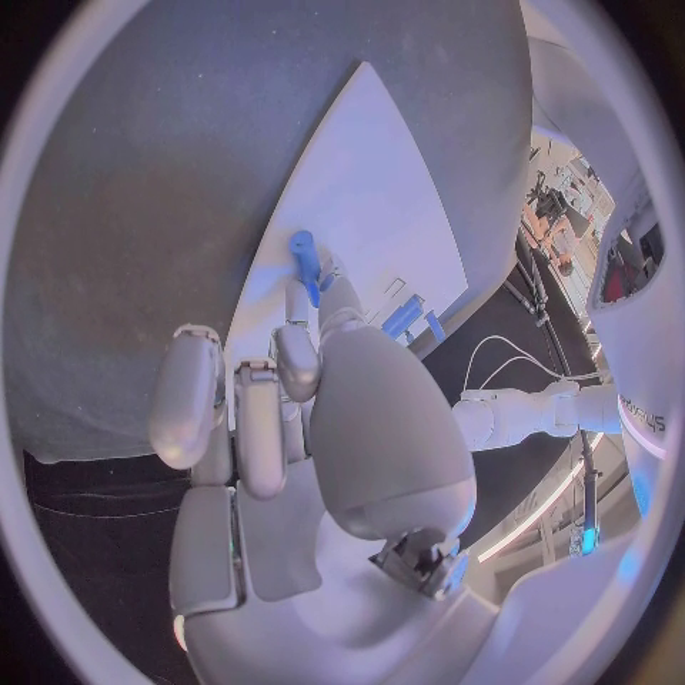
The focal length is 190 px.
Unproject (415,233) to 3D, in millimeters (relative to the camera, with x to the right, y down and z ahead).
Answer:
(69, -76, 151)

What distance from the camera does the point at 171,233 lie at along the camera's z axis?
0.068 m

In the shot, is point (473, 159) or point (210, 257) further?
point (473, 159)

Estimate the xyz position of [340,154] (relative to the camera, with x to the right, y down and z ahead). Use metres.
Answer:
(0.002, -0.075, 0.080)

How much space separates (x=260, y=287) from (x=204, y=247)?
0.042 m

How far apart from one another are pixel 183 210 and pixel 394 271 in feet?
0.556

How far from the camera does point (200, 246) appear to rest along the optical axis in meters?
0.083

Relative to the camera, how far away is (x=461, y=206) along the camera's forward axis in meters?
0.151

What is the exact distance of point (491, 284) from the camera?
0.465m

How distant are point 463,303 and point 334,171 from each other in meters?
0.461

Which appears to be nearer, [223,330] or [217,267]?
[217,267]

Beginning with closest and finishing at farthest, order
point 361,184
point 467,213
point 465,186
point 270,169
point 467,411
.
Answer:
point 270,169
point 361,184
point 465,186
point 467,213
point 467,411

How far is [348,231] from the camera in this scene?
0.395ft

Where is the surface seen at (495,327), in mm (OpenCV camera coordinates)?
(633, -47, 613)

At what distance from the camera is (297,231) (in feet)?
0.337

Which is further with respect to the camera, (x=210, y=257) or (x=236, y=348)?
(x=236, y=348)

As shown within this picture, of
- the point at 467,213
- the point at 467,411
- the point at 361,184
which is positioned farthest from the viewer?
the point at 467,411

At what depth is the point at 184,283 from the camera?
91 mm

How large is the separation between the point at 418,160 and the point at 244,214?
11.0 centimetres

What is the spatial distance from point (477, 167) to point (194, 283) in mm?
236

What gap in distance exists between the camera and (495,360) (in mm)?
609

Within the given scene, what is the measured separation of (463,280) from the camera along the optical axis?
0.965 feet

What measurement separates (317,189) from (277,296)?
0.067m
